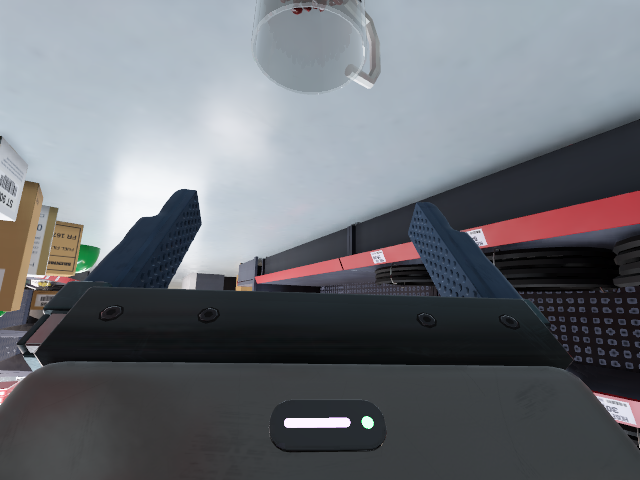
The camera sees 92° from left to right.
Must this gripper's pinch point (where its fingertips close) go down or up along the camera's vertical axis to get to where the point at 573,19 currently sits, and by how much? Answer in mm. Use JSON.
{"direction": "up", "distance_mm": 209}

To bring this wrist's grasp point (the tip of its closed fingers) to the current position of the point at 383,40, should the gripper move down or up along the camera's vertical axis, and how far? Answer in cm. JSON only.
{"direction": "up", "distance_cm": 20.7}

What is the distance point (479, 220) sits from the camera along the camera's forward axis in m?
0.672

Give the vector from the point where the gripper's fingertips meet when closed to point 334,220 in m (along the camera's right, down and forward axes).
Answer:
(0.057, -0.054, 0.921)

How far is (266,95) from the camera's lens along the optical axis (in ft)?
1.439

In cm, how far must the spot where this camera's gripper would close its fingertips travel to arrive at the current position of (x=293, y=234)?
116.1

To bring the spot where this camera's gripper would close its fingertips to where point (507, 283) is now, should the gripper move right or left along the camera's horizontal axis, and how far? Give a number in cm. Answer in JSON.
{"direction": "right", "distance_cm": 7.2}

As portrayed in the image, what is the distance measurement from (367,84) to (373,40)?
0.051m

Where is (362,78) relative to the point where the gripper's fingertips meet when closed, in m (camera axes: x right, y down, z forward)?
(0.042, -0.123, 0.100)

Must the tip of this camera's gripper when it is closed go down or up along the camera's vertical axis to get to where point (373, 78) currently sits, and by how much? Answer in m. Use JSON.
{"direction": "up", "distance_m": 0.127}

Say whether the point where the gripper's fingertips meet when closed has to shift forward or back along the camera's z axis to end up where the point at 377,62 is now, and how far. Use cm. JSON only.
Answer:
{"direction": "forward", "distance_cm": 11.7}

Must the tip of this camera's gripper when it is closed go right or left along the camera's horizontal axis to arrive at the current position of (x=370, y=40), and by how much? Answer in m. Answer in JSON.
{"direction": "right", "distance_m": 0.053}

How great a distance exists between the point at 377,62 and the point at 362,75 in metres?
0.033

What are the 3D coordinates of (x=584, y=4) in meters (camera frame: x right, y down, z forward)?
(0.254, -0.226, 0.298)

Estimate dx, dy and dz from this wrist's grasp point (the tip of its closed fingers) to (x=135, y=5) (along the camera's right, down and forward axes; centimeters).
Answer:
(-17.8, -21.9, 14.6)

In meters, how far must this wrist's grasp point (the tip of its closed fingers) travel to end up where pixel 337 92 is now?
0.328

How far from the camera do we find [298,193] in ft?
2.712

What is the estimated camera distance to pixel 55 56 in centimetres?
37.7

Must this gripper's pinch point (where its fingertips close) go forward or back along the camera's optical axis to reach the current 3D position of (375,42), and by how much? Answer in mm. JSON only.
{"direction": "forward", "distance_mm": 121}
